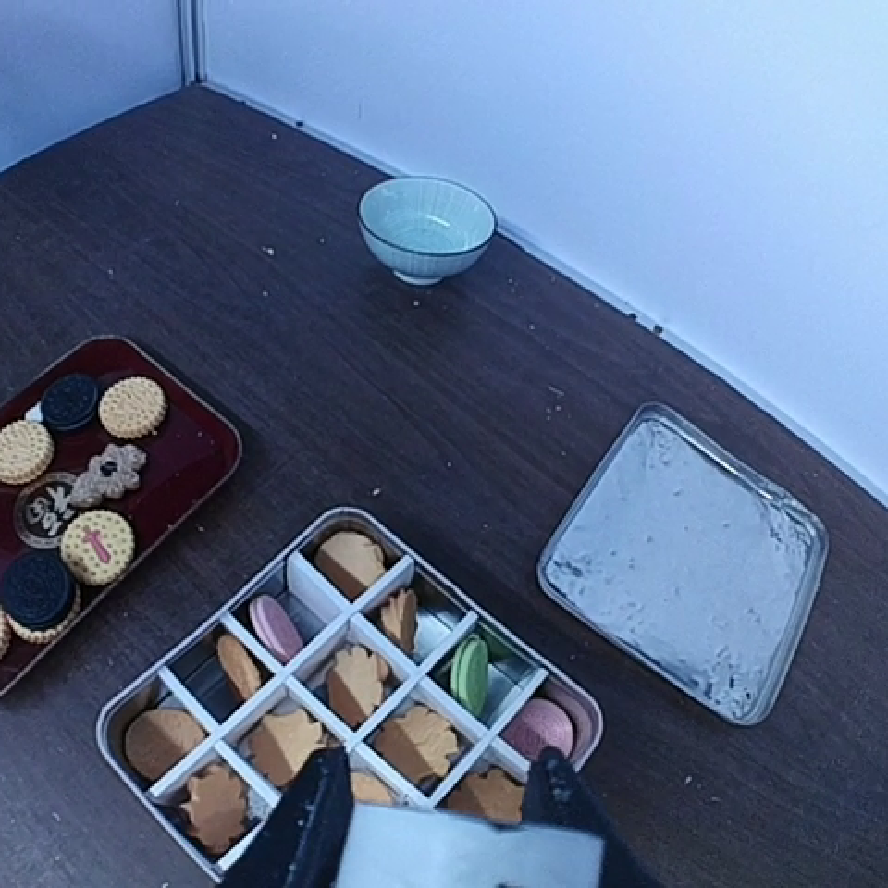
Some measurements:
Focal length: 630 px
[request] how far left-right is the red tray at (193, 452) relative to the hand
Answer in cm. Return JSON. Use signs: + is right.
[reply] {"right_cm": -15.5}
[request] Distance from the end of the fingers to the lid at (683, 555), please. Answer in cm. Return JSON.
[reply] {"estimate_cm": 35.4}
